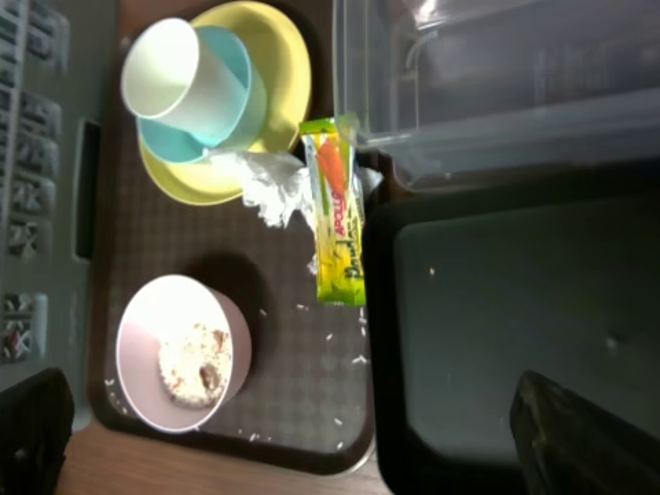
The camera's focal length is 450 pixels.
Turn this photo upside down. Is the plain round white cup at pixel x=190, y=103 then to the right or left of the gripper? right
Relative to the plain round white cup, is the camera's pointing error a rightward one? yes
